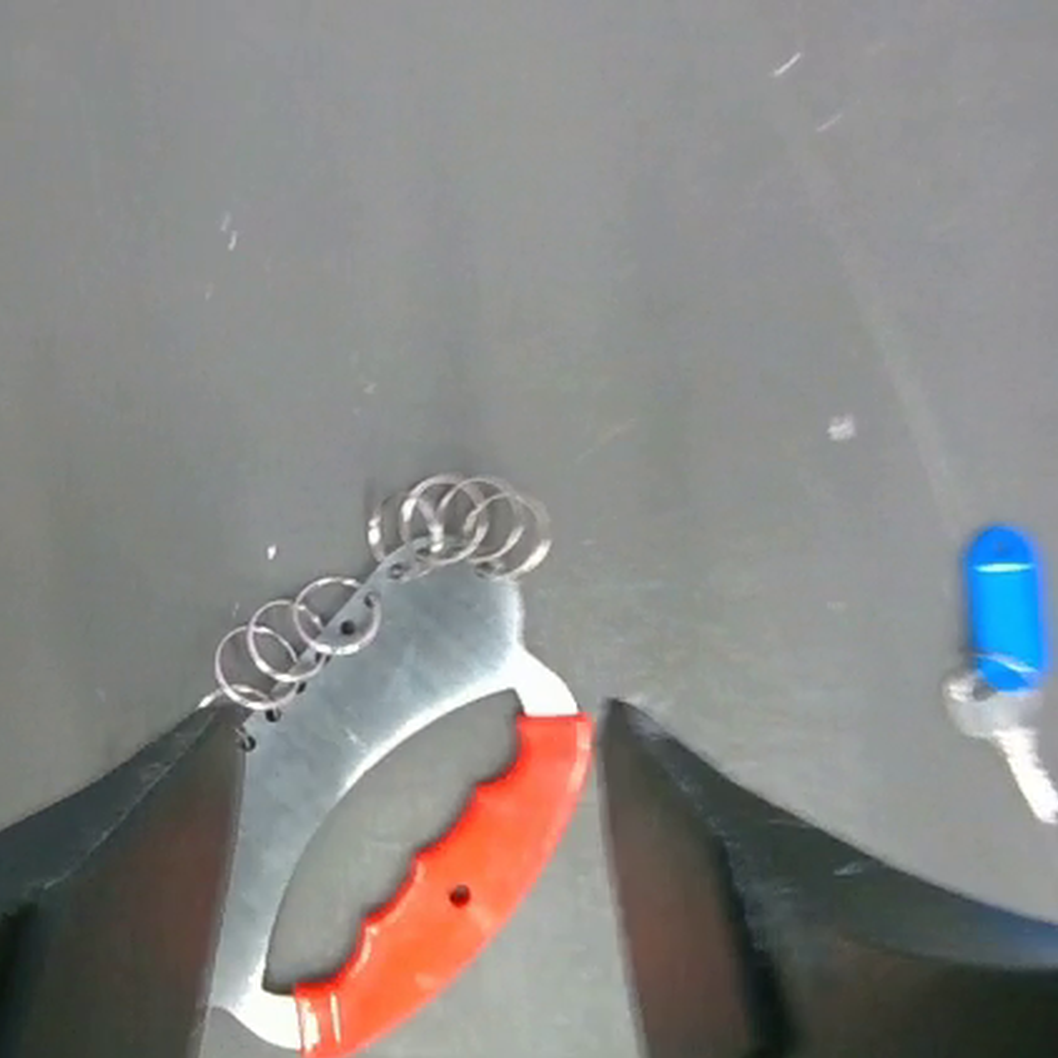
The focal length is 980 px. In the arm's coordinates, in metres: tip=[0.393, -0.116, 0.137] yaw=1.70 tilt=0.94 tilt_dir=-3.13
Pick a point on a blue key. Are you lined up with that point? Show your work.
Blue key: pixel (1006, 595)
Where the gripper would land if lowered vertically: (353, 698)
Gap right in the image ≈ 0.196 m
Gap up in the image ≈ 0.029 m
Image right, in the arm's axes = (cos(yaw), sin(yaw)) = (cos(1.70), sin(1.70)) = (-0.129, 0.992)
Image up, in the arm's axes = (-sin(yaw), cos(yaw)) = (-0.992, -0.129)
Move = gap right · image right + gap up · image up = 0.196 · (-0.129, 0.992) + 0.029 · (-0.992, -0.129) = (-0.054, 0.191) m
Goal = tip + move = (0.393, -0.116) + (-0.054, 0.191) = (0.339, 0.075) m
Length of the move = √((-0.054)² + 0.191²) = 0.198 m
Lined up (within 0.02 m)? 0.198 ≥ 0.02, so no
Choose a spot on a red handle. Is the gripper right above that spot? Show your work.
Red handle: pixel (465, 883)
Where the gripper would land if lowered vertically: (353, 698)
Gap right in the image ≈ 0.031 m
Gap up in the image ≈ -0.050 m
Image right, in the arm's axes = (cos(yaw), sin(yaw)) = (cos(1.70), sin(1.70)) = (-0.129, 0.992)
Image up, in the arm's axes = (-sin(yaw), cos(yaw)) = (-0.992, -0.129)
Move = gap right · image right + gap up · image up = 0.031 · (-0.129, 0.992) + (-0.050) · (-0.992, -0.129) = (0.046, 0.037) m
Goal = tip + move = (0.393, -0.116) + (0.046, 0.037) = (0.439, -0.079) m
Length of the move = √(0.046² + 0.037²) = 0.059 m
Lined up (within 0.02 m)? 0.059 ≥ 0.02, so no
